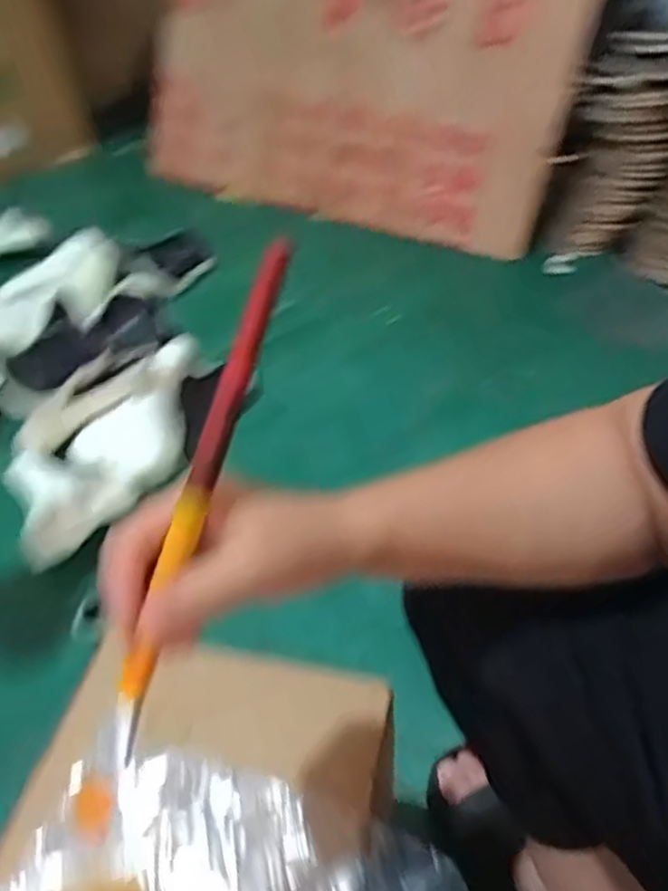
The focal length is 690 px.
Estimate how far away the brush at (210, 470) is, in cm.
31.3
